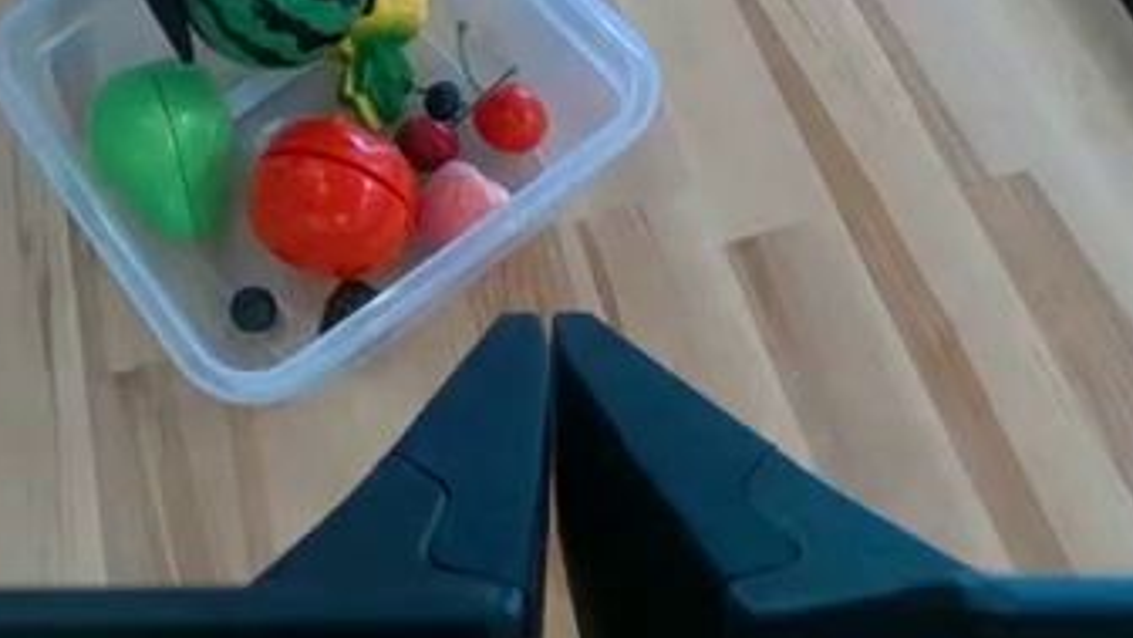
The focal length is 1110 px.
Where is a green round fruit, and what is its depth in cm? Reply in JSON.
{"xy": [156, 119], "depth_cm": 37.1}
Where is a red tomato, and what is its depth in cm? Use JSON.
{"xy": [332, 173], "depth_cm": 34.9}
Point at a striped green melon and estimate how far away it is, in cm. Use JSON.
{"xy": [271, 15], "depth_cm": 33.7}
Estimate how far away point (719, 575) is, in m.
0.06
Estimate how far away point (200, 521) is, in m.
0.35
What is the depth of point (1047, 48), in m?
0.41
